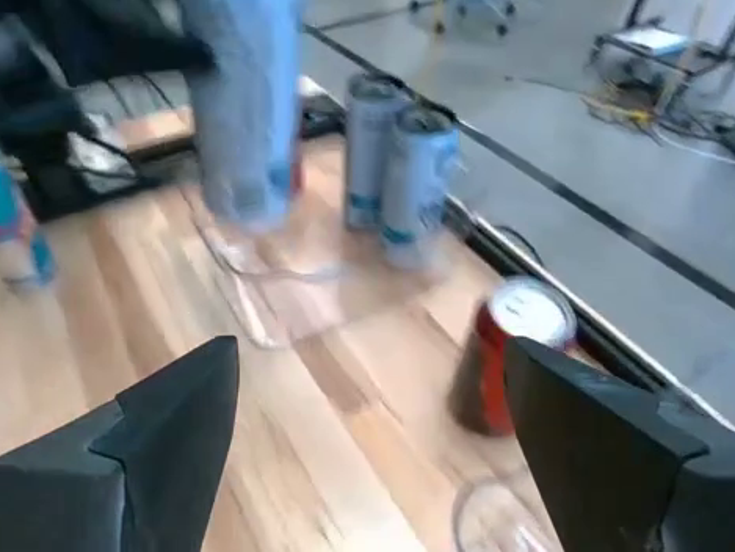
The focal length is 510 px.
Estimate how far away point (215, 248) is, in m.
0.553
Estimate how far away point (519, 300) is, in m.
0.339
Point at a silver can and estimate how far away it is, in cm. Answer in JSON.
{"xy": [375, 91], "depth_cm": 46.8}
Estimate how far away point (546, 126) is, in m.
2.400
